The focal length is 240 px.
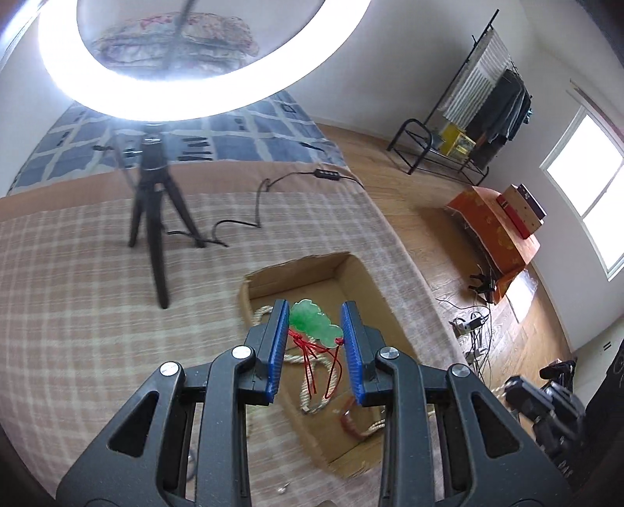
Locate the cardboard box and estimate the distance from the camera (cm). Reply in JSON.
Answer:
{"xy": [367, 285], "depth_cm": 33.1}

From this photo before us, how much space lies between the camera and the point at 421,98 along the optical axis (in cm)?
170.3

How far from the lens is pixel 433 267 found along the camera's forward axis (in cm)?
110.0

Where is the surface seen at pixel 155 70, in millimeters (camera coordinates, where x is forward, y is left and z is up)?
(110, 115, 128)

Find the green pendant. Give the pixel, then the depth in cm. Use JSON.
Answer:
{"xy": [314, 324], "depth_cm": 12.2}

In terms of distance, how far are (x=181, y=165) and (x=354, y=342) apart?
1.539ft

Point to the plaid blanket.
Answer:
(78,296)

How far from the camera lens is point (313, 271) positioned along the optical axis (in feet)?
1.096

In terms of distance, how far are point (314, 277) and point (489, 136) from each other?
2228 millimetres

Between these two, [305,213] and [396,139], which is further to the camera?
[396,139]

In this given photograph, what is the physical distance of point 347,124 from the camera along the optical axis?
176.7cm

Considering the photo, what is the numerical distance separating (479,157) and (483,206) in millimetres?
1048

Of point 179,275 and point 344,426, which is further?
point 179,275

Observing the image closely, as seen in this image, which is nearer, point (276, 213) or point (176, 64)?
point (176, 64)

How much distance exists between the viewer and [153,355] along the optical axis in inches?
8.41

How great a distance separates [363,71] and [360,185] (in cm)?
135.3

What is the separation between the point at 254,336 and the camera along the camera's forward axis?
9.0cm

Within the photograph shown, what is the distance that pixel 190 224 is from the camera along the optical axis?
0.283 metres

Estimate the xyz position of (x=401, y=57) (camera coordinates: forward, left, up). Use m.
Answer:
(1.313, -0.665, 1.430)

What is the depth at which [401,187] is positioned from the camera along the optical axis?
58.73 inches
